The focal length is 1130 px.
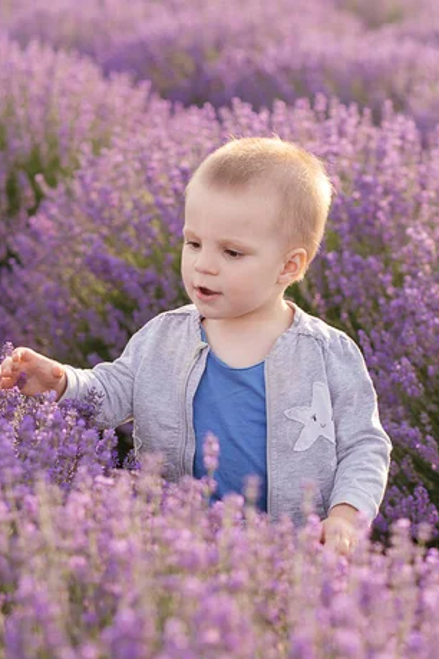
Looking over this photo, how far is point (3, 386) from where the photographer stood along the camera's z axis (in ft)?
8.32

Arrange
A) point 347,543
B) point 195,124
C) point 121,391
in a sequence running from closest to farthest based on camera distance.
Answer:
point 347,543
point 121,391
point 195,124

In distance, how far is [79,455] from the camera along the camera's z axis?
2.41 m

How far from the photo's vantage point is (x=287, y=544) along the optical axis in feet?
6.07

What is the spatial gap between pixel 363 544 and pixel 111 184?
8.84ft

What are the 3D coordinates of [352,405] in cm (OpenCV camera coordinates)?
(30, 17, 258)

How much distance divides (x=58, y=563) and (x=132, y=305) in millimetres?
2215

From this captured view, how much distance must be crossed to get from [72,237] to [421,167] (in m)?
1.26

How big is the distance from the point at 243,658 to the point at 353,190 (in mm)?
2604

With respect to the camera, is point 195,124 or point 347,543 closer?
point 347,543

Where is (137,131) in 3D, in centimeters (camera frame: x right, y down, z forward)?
(-36, -86, 495)

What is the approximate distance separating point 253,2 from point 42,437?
8094 mm

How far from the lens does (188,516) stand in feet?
5.87

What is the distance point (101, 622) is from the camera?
1.62 m

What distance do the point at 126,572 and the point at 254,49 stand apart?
7.08 m

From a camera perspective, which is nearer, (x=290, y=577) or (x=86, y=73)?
(x=290, y=577)

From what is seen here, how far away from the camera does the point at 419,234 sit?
135 inches

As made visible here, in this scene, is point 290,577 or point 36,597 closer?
point 36,597

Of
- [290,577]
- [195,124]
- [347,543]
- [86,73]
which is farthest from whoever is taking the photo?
[86,73]

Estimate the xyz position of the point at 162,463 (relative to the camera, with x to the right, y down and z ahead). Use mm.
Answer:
(-129, 303, 2561)

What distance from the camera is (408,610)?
154 cm

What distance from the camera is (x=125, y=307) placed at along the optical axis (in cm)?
387

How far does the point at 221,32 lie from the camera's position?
8417 millimetres
